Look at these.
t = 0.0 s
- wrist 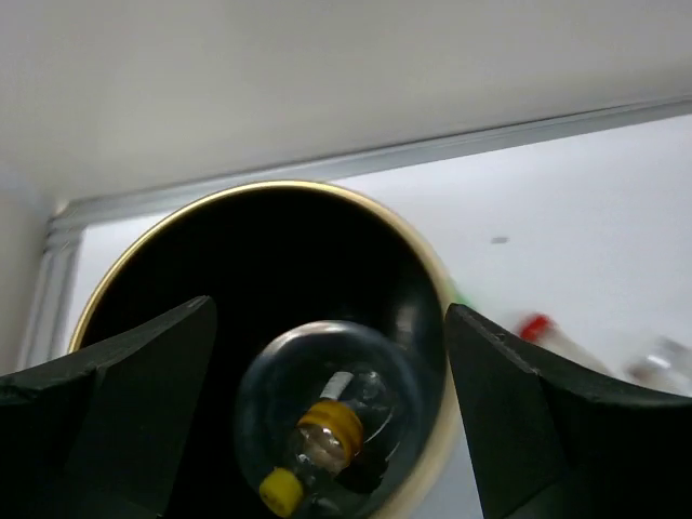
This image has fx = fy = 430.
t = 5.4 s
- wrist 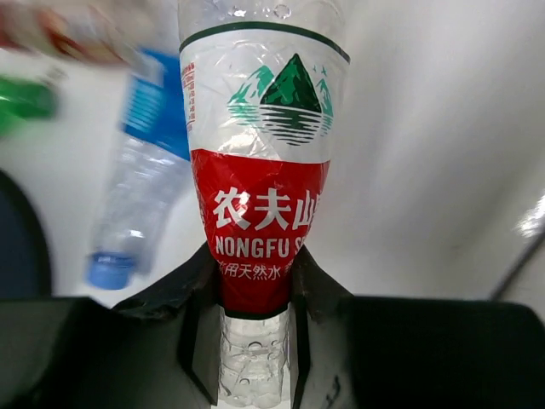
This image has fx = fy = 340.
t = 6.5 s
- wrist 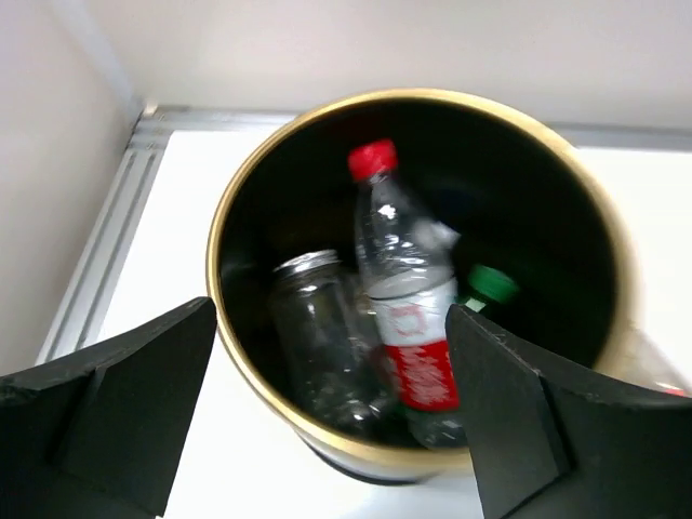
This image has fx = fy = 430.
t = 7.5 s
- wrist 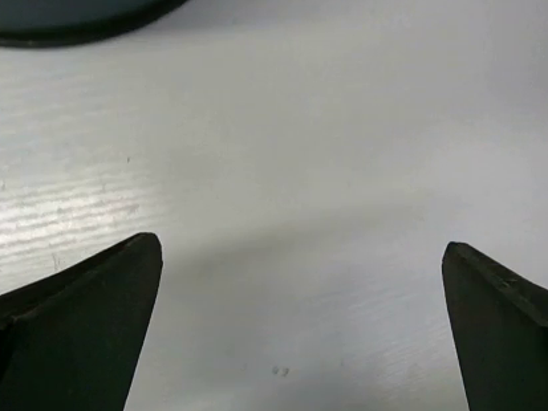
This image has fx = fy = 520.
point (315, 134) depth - 27 cm
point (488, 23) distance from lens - 30 cm
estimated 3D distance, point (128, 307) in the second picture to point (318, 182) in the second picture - 6 cm
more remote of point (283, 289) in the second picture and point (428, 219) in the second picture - Point (428, 219) in the second picture
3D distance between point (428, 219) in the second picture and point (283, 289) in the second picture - 14 cm
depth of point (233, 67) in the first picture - 50 cm
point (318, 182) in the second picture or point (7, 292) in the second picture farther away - Point (7, 292) in the second picture
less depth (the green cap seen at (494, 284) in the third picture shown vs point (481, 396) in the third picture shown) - Point (481, 396) in the third picture shown
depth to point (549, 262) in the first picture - 53 cm
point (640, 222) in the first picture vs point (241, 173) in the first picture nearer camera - Point (640, 222) in the first picture
